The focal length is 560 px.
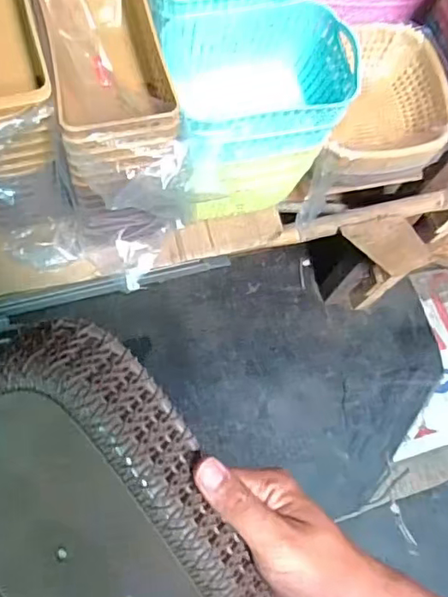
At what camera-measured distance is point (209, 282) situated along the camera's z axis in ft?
5.032

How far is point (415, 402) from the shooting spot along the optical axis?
58.18 inches

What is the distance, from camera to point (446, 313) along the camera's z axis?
1582 millimetres

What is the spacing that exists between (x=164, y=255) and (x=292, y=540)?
648mm

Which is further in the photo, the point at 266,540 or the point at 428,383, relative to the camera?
the point at 428,383

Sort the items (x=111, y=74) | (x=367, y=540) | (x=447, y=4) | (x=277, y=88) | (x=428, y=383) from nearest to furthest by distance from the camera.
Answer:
(x=111, y=74), (x=277, y=88), (x=447, y=4), (x=367, y=540), (x=428, y=383)

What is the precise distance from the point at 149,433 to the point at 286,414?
117.1cm

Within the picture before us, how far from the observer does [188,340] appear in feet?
4.861

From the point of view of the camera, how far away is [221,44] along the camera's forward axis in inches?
29.90

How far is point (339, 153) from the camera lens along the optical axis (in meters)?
0.852

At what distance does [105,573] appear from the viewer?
0.399 m

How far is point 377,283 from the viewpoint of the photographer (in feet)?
4.566

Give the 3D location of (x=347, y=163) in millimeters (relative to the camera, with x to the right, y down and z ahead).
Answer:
(187, -206, 876)

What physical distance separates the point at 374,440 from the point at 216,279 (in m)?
0.584

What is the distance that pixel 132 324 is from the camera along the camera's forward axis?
4.952 ft

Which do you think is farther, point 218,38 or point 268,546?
point 218,38

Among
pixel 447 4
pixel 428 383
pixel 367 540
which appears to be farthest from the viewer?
pixel 428 383

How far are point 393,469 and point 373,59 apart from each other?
3.119 ft

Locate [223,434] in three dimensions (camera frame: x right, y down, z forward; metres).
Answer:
(-0.004, 0.341, 1.382)

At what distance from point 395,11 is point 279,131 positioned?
1.350ft

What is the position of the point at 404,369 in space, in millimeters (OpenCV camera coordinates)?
(473, 189, 1507)

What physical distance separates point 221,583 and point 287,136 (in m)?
0.573

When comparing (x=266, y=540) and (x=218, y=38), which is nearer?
(x=266, y=540)
